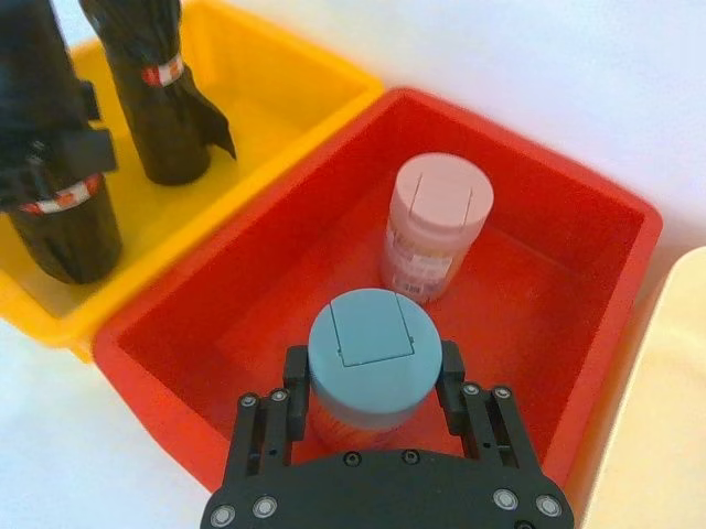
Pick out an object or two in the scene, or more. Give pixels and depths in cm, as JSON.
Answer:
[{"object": "garbage bag", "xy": [50, 215], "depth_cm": 20.4}, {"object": "grey-blue lid", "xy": [370, 346], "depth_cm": 15.4}, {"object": "pink-lidded jar", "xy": [438, 219], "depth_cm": 20.6}]

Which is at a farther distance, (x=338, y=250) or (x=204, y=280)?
(x=338, y=250)

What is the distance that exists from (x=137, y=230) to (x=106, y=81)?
0.11m

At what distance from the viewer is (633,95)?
225 mm

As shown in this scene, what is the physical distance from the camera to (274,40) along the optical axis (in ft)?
1.01

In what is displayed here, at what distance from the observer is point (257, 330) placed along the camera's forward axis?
9.99 inches

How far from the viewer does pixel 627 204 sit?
24.1cm

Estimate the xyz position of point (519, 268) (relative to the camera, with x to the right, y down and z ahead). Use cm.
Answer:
(11.0, 0.3, 29.2)

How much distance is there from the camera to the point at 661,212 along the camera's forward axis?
254 mm

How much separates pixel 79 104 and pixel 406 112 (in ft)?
0.62

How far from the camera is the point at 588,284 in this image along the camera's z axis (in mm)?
259

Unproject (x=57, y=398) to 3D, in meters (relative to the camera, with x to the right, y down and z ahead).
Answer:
(-0.156, 0.070, 0.225)

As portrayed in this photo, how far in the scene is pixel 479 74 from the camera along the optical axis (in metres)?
0.27

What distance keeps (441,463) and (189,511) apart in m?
0.16

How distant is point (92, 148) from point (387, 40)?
0.20 m

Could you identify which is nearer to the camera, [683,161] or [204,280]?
[204,280]

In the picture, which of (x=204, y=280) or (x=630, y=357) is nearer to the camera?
(x=630, y=357)

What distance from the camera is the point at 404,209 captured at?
0.21 metres
